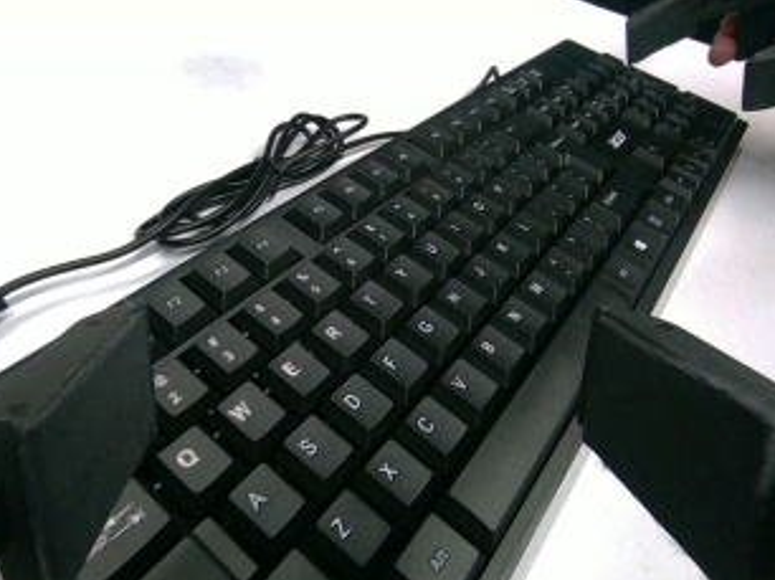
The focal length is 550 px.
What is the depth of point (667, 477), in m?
0.077
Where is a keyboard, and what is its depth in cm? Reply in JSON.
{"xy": [368, 330], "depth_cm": 17.4}
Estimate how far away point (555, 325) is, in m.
0.194
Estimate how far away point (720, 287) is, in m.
0.243
